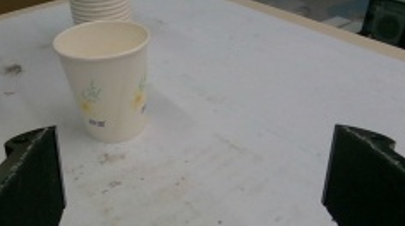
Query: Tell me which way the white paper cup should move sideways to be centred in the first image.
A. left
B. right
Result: B
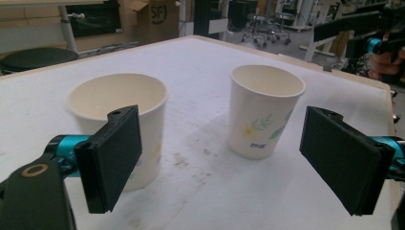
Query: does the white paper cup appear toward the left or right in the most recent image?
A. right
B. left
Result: A
